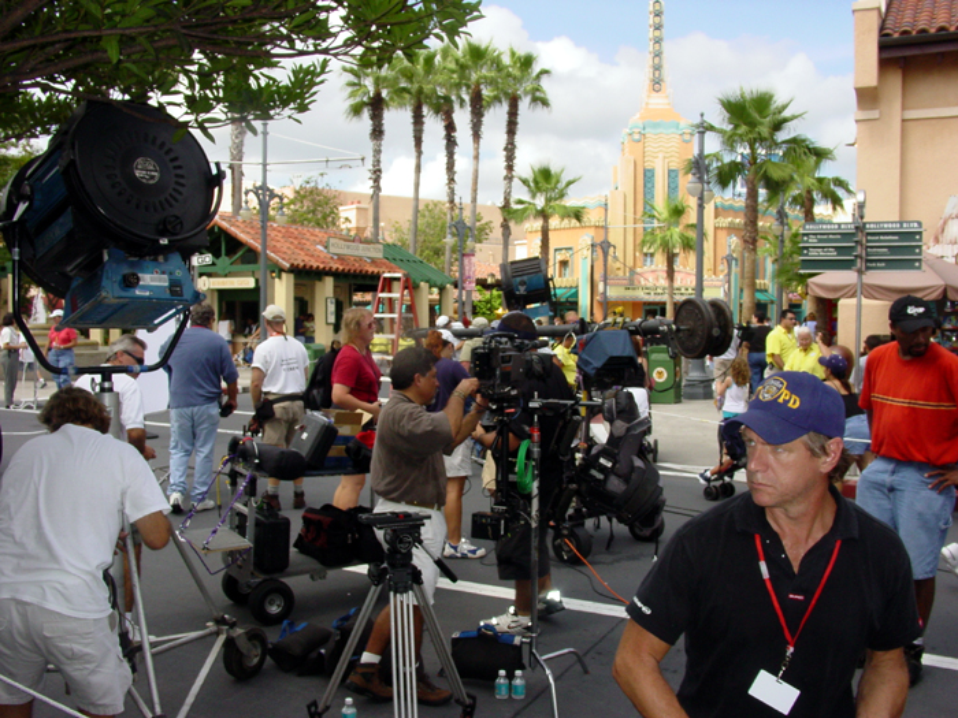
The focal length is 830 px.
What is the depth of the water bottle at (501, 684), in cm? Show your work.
Edge pixels: (502, 668), (502, 699)
Physical size ~ 15.9 cm
Apparent size = 699 - 668 = 31 px
Distance = focal length * physical size / apparent size = 830 * 15.9 / 31 = 425.7 cm
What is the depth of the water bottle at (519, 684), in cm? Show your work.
Edge pixels: (518, 669), (518, 700)
Physical size ~ 16.1 cm
Apparent size = 700 - 669 = 31 px
Distance = focal length * physical size / apparent size = 830 * 16.1 / 31 = 431.1 cm
